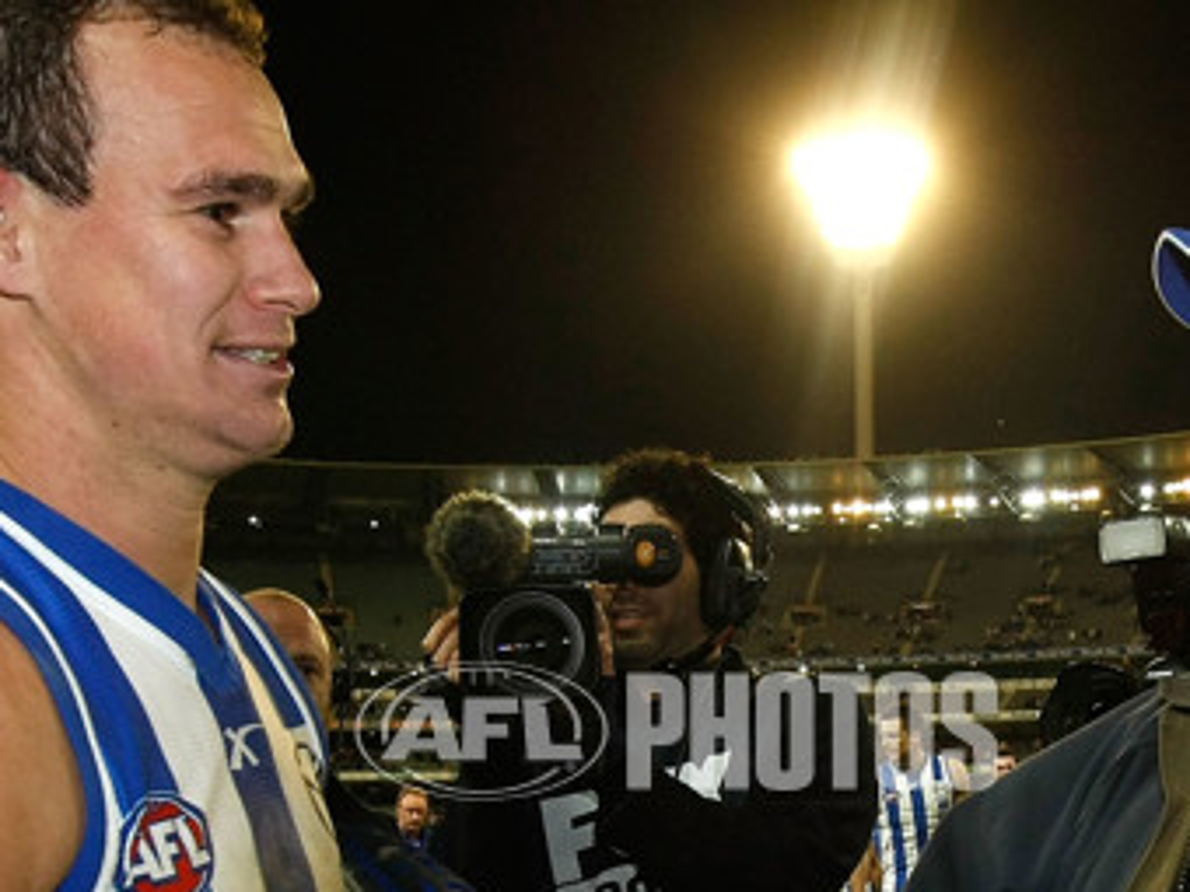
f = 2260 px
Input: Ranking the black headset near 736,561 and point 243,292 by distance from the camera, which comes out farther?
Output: the black headset near 736,561
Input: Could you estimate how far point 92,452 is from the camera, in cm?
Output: 106.6 centimetres
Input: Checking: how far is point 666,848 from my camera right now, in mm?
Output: 1642 millimetres
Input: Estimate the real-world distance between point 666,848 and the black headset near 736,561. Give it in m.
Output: 0.299 metres
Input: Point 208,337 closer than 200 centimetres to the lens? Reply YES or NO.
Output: YES
